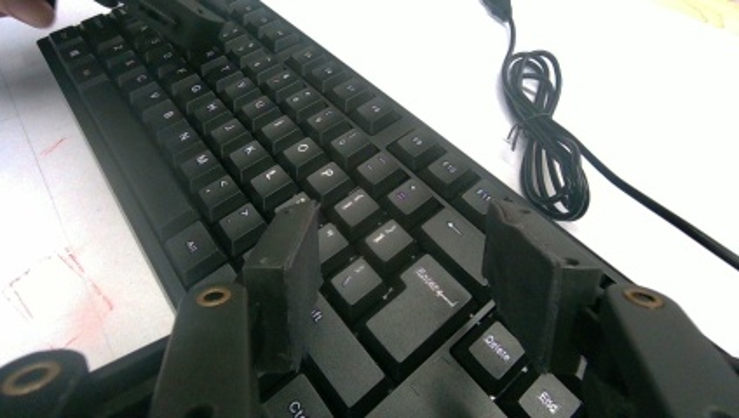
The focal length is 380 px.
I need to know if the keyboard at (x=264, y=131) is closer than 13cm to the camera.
No.
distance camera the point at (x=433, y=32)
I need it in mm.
255
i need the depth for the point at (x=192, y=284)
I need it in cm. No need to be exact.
13
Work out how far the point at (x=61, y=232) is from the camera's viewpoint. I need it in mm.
168
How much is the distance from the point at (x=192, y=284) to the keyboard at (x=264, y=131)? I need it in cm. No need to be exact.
7
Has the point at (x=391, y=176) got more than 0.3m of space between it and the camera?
No.
